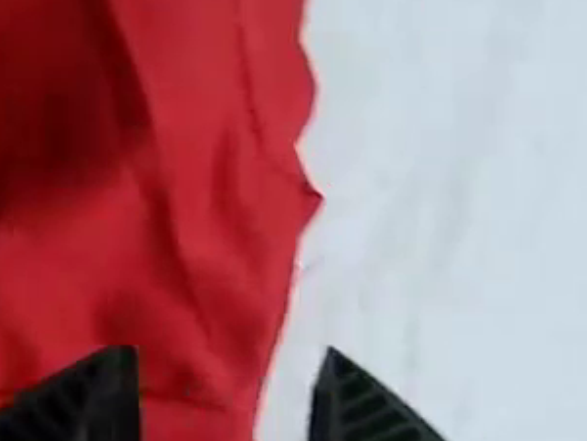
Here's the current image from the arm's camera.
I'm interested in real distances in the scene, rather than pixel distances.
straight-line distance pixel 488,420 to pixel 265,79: 10 centimetres
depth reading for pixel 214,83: 21 centimetres
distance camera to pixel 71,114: 20 centimetres
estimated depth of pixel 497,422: 23 centimetres
